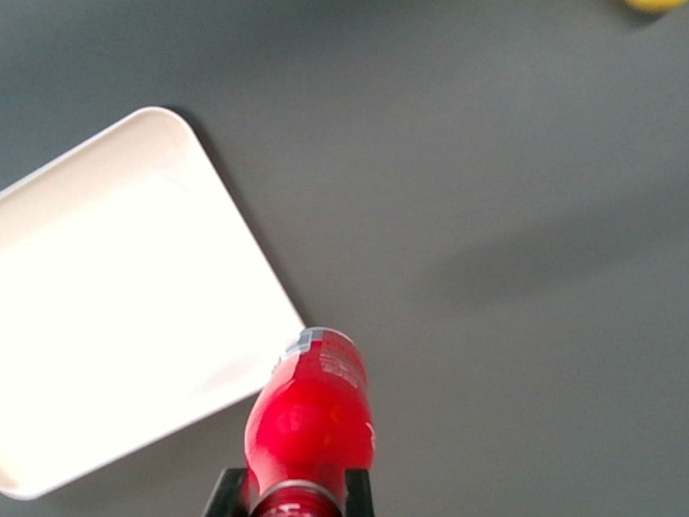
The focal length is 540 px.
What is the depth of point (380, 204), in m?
0.46
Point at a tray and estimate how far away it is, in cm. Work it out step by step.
Pixel: (78, 306)
Opposite edges: (5, 190), (153, 440)
Size in the image = √((153 - 5)² + (440 - 190)²) = 291 px
True size ≈ 26.4 cm
Distance from the camera = focal length · true size / size in the image = 540 · 26.4 / 291 = 49.0 cm
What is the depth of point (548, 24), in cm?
41.4
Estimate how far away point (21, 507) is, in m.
0.56
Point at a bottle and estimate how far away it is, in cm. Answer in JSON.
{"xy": [310, 425], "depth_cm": 19.0}
